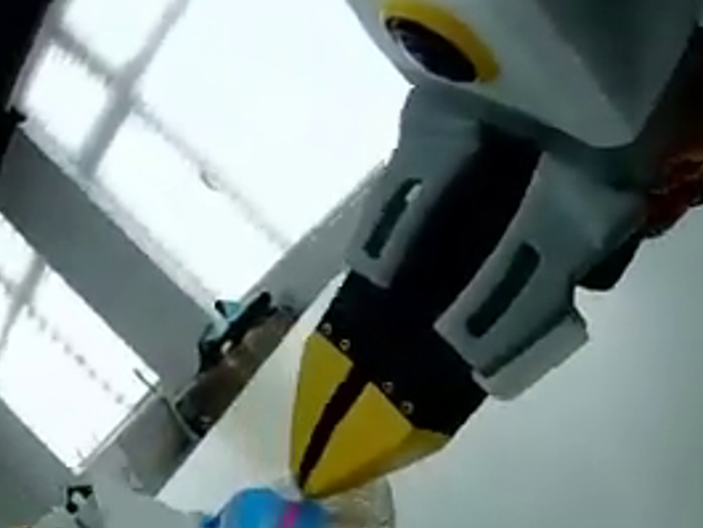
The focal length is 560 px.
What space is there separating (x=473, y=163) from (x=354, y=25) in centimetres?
221.9

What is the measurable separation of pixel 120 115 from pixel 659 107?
2.98 meters

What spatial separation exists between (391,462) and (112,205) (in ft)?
10.18

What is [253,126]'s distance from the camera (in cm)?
250.2

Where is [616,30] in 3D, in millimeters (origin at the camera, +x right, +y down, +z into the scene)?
(48, -44, 88)

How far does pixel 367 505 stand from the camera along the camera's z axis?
17.6cm

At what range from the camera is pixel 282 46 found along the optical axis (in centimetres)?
229.8

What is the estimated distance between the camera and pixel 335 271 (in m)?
2.60

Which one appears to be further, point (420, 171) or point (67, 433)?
point (67, 433)

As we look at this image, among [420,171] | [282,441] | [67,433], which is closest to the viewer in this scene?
[420,171]

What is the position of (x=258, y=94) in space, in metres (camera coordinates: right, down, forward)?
(-0.396, -0.772, 2.428)

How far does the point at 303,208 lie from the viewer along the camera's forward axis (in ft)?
8.51

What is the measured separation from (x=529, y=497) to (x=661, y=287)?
0.518 feet

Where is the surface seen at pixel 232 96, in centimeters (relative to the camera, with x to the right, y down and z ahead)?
(-52.5, -78.2, 247.2)

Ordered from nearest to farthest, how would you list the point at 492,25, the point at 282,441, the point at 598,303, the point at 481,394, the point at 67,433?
the point at 492,25
the point at 481,394
the point at 598,303
the point at 282,441
the point at 67,433

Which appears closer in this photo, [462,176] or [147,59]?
[462,176]

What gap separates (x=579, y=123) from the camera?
10.7cm

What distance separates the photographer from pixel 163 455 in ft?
7.75

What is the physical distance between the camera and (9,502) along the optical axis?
4.32 m

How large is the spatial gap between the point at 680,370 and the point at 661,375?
1.1cm

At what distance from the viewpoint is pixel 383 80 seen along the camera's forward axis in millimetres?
2227

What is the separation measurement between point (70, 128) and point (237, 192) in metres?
1.12
